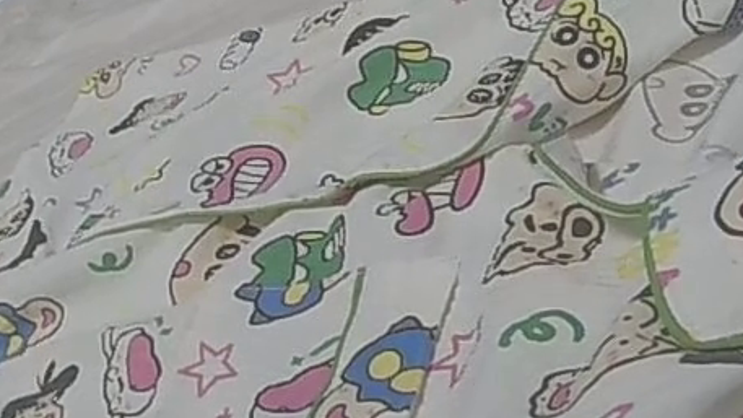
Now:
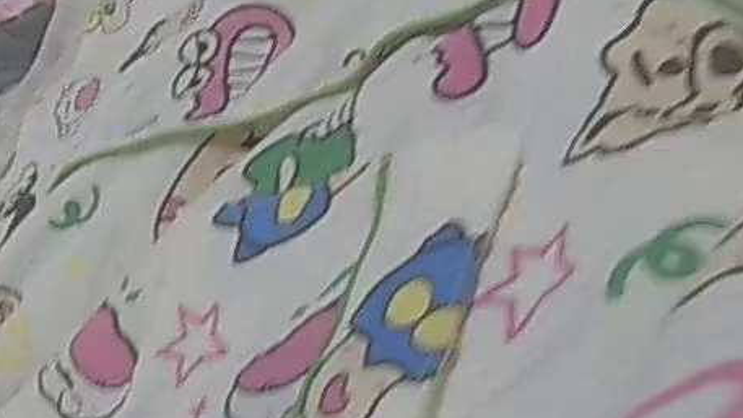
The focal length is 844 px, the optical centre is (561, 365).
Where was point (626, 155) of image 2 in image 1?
[518, 274]
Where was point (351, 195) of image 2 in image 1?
[338, 291]
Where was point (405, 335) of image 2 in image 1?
[385, 384]
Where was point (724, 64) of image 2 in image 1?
[579, 229]
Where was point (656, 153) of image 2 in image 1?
[535, 276]
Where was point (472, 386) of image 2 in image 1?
[434, 413]
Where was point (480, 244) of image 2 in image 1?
[432, 332]
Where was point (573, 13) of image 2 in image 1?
[490, 190]
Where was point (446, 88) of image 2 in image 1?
[404, 227]
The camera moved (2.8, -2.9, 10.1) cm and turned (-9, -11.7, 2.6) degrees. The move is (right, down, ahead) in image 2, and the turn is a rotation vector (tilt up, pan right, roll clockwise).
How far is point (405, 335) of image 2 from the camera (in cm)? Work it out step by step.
Match in image 1: (385, 384)
Lens distortion: small
Without the rotation = (385, 384) rotated by (9, 11.7, -2.6) degrees = (557, 255)
Parallax in x = 557 - 405 = 152 px
Pixels from centre = 557 - 561 = -4 px
Depth = (focal length × move right - pixels from centre × move ahead) / parallax = (844 × 2.8 - (-4) × 10.1) / 152 = (2363.2 - (-40.4)) / 152 = 2403.6 / 152 = 15.8 cm
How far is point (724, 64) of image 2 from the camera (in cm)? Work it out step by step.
Match in image 1: (579, 229)
Lens distortion: too large to triangulate
Estimated depth ≈ 14.6 cm
